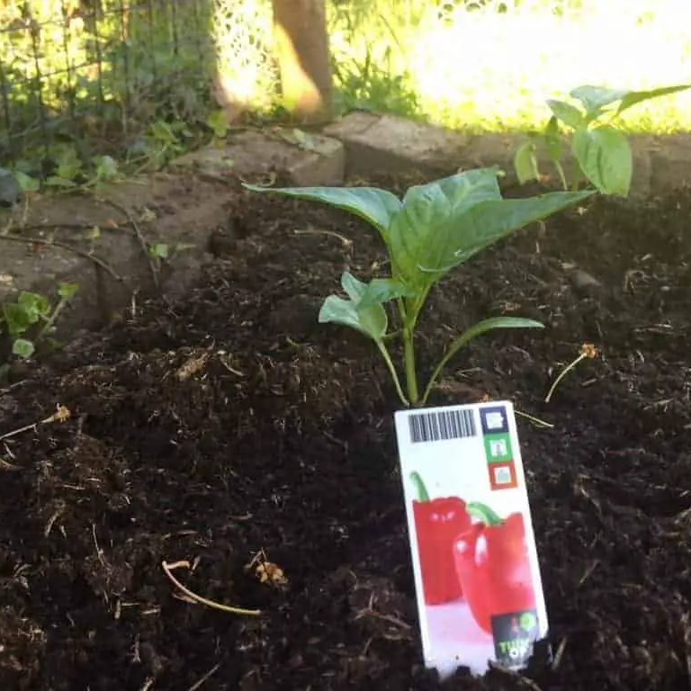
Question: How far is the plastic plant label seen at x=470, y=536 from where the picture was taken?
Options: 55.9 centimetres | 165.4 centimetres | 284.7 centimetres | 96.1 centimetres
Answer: 55.9 centimetres

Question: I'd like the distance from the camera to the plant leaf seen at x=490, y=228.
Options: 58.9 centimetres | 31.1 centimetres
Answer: 58.9 centimetres

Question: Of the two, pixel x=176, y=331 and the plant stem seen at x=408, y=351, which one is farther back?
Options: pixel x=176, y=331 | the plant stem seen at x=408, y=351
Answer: pixel x=176, y=331

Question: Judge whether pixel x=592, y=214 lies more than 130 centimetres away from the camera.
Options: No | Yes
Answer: No

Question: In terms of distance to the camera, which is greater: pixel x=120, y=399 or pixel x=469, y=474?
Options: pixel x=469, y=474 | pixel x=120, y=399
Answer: pixel x=120, y=399

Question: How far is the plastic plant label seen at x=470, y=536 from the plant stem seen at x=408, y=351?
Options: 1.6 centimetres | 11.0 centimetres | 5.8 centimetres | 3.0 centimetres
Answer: 11.0 centimetres

